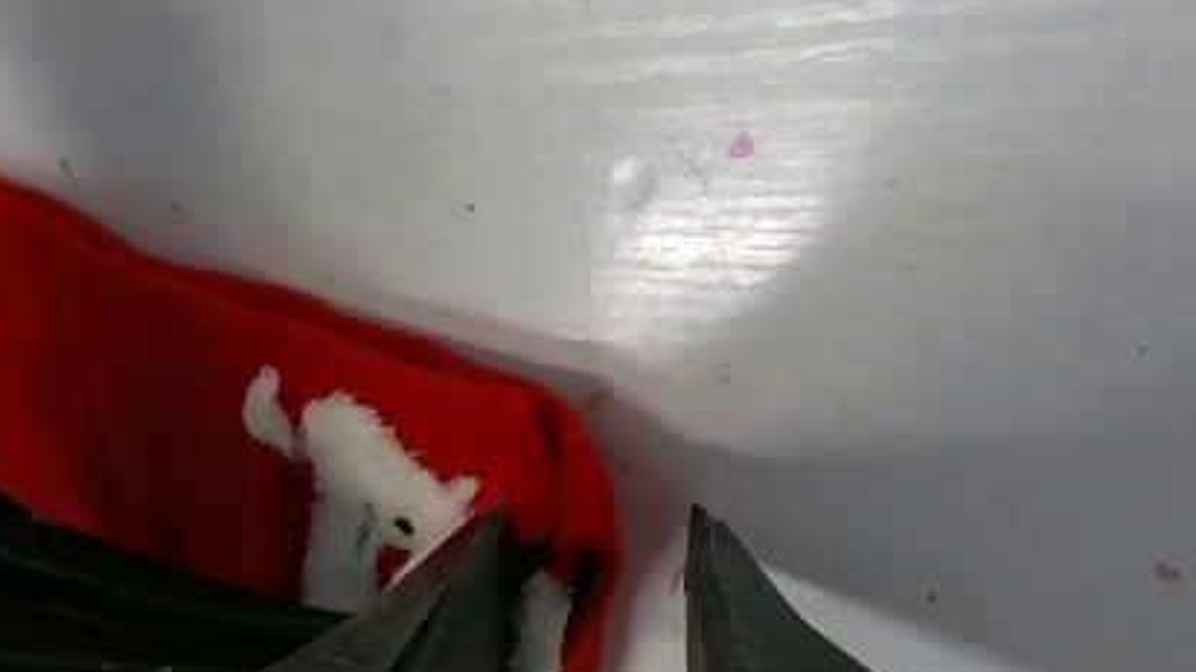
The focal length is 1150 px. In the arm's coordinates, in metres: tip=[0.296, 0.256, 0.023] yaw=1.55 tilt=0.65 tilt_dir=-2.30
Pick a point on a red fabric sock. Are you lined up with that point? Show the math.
Red fabric sock: pixel (74, 365)
Going straight down, the gripper lands at: (643, 503)
Gap right in the image ≈ -0.108 m
Gap up in the image ≈ 0.000 m
Image right, in the arm's axes = (cos(yaw), sin(yaw)) = (cos(1.55), sin(1.55)) = (0.021, 1.000)
Image up, in the arm's axes = (-sin(yaw), cos(yaw)) = (-1.000, 0.021)
Move = gap right × image right + gap up × image up = -0.108 × (0.021, 1.000) + 0.000 × (-1.000, 0.021) = (-0.002, -0.108) m
Goal = tip + move = (0.296, 0.256) + (-0.002, -0.108) = (0.294, 0.148) m
Length of the move = √((-0.002)² + (-0.108)²) = 0.108 m
Lined up (within 0.02 m)? 0.108 ≥ 0.02, so no
